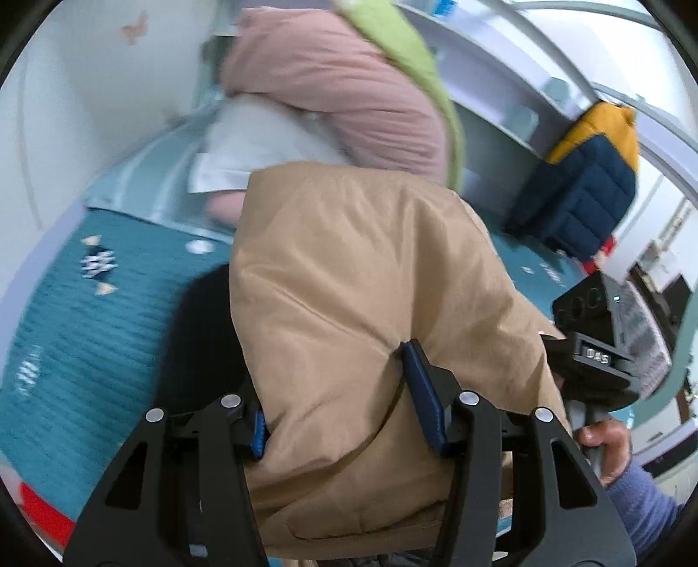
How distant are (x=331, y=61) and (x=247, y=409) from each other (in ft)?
1.582

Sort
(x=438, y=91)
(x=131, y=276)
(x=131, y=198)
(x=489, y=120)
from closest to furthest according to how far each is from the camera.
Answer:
(x=131, y=276) → (x=131, y=198) → (x=438, y=91) → (x=489, y=120)

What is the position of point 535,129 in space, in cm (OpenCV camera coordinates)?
(80.0, -65.7, 80.9)

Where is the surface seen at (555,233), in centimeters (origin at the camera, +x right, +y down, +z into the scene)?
(90.3, -21.7, 91.1)

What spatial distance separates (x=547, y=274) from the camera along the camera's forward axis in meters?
0.983

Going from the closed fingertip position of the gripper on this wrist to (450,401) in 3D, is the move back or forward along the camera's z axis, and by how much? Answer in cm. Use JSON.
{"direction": "back", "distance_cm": 5.2}

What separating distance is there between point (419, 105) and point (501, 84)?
28.60 inches

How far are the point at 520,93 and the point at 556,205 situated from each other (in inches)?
19.06

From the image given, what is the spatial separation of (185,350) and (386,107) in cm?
49.2

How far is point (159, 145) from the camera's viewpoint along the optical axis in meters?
0.455

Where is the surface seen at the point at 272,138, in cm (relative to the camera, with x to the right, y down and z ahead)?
(-13.6, -25.4, 41.2)

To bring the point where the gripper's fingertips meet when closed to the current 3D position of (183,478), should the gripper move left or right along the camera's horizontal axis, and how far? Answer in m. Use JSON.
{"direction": "left", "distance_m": 0.048}

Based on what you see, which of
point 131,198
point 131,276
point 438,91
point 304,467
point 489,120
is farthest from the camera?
point 489,120

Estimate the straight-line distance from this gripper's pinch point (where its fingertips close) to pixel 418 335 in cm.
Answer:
3.6

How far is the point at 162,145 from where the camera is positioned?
0.460 metres

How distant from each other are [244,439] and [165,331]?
34.8 cm

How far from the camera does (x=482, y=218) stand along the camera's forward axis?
1.054 m

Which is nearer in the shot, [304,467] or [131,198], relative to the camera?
[304,467]

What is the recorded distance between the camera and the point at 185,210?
1.460 feet

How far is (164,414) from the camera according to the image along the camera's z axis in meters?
0.064

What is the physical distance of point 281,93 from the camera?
38.6 centimetres

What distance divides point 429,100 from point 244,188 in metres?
0.389

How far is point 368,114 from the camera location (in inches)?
15.44

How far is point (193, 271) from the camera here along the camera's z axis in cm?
40.7

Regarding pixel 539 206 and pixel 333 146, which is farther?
pixel 539 206

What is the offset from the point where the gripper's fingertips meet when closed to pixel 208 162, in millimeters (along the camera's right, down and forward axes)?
(-235, -236, 243)

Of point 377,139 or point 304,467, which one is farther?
point 377,139
